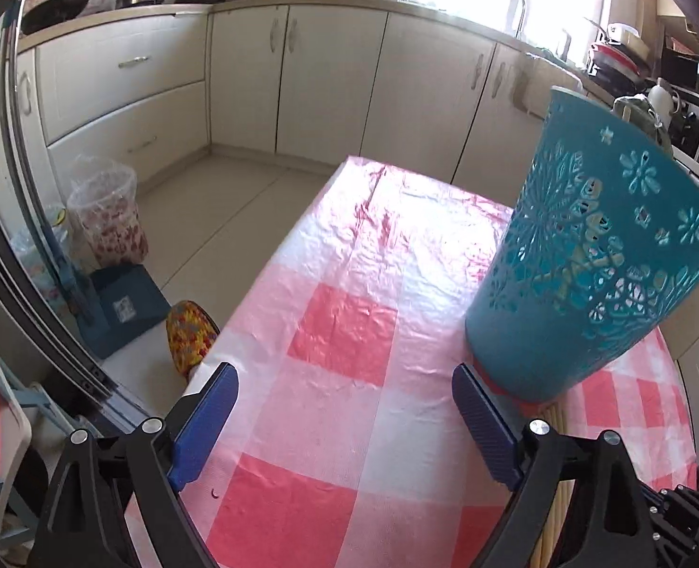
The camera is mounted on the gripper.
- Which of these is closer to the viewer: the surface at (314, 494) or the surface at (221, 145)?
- the surface at (314, 494)
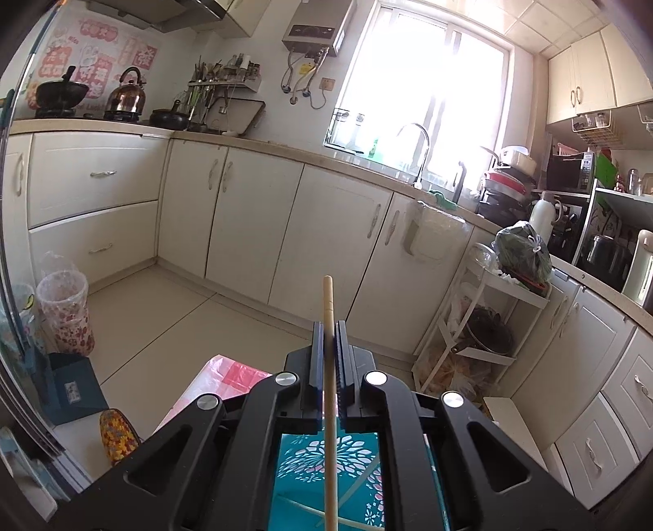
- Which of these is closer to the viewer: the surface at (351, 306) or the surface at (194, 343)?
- the surface at (194, 343)
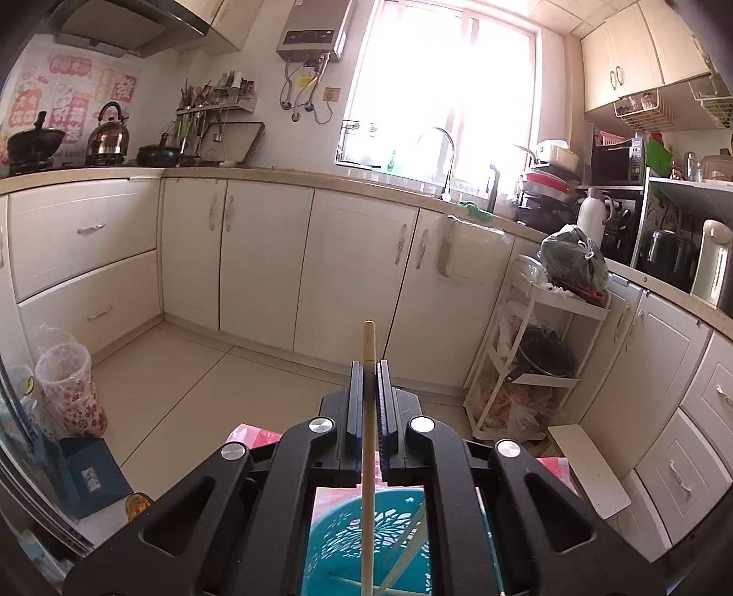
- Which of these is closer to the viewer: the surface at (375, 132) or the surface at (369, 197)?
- the surface at (369, 197)
